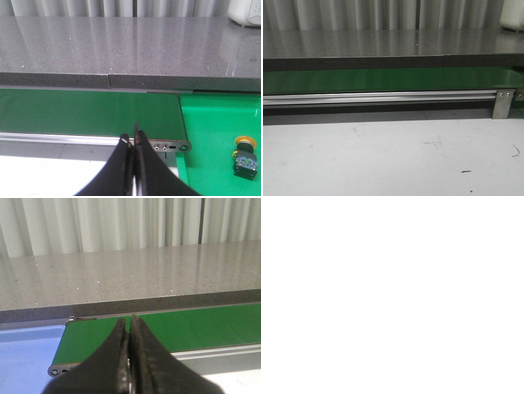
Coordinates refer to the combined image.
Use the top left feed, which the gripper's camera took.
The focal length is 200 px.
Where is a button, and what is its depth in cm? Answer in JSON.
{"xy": [245, 157], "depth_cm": 37.1}
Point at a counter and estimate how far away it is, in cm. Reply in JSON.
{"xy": [122, 45], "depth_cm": 70.3}
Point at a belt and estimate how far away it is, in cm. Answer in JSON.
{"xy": [90, 112], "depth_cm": 42.9}
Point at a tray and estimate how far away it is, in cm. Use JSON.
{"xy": [216, 123], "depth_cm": 49.5}
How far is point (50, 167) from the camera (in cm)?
40.2
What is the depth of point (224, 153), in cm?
41.7
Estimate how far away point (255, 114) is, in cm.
51.8
